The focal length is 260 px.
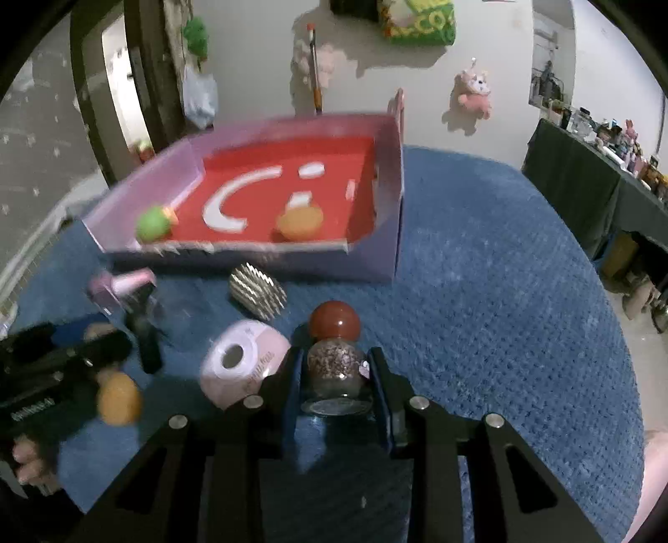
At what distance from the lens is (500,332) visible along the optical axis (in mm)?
137

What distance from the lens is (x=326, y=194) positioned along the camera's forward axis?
0.25m

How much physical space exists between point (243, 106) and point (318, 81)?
49.8 cm

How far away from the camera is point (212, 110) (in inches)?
28.94

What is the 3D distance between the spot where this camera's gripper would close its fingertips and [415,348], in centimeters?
4.6

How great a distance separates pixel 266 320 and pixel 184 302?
0.249 feet

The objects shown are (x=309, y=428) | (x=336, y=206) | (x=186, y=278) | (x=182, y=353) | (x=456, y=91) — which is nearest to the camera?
(x=309, y=428)

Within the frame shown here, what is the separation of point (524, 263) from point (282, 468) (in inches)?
9.00

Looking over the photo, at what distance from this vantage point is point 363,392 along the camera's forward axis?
0.323 feet

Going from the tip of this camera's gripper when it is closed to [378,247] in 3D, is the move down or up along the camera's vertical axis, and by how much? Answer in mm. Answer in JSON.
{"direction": "up", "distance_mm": 61}

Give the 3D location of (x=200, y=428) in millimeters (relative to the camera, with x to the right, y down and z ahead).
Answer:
(-42, 44, 64)

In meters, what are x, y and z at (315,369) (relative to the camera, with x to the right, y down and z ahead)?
(-0.008, 0.033, 0.103)

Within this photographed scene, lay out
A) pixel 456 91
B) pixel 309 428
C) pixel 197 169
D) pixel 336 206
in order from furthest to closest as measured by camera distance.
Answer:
pixel 456 91 > pixel 197 169 > pixel 336 206 > pixel 309 428

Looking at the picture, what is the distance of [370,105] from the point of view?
102.5cm

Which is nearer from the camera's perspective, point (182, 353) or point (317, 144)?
point (182, 353)

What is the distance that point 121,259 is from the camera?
194 mm

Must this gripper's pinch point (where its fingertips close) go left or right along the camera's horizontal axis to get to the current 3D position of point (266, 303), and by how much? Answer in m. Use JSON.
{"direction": "left", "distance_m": 0.042}

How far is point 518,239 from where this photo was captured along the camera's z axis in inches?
7.71

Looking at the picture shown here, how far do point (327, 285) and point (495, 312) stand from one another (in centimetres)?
11.8

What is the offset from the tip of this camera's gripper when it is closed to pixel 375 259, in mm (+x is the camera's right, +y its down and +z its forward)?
(23, -54, 21)

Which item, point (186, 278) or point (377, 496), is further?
point (186, 278)

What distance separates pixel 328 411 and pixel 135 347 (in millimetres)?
157

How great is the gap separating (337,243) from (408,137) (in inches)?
51.29

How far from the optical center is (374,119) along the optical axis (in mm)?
263

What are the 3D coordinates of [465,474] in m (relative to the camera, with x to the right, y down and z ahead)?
(0.063, 0.089, 0.088)

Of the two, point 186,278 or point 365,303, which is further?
point 186,278

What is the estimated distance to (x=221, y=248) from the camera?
0.15 m
